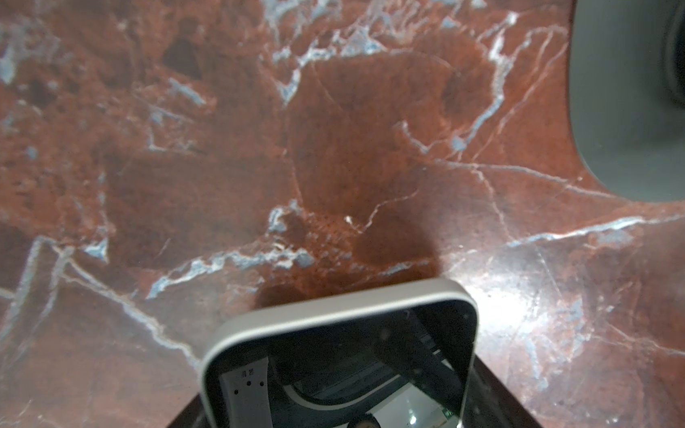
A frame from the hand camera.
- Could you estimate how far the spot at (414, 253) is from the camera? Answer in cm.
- About 8 cm from the camera.
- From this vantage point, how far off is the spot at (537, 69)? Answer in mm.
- Roughly 69 mm from the viewpoint.
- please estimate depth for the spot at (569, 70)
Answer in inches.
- Depth: 3 in.
